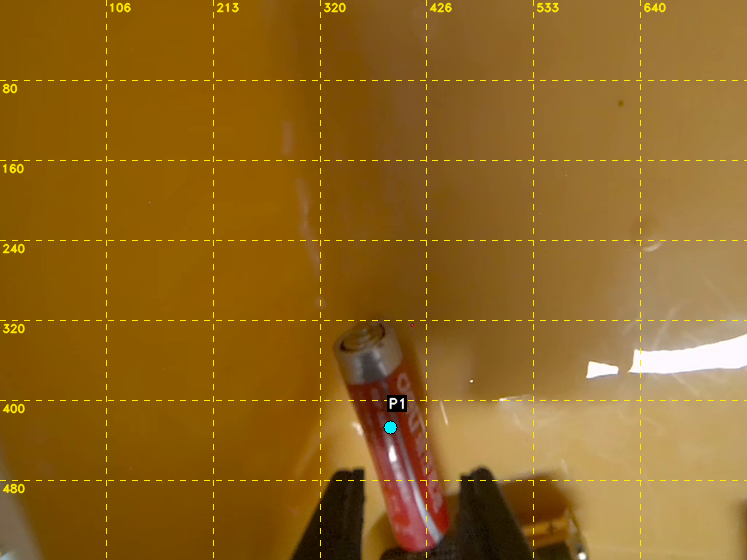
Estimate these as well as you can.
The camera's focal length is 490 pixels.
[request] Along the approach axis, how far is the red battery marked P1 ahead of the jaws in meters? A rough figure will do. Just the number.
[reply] 0.01
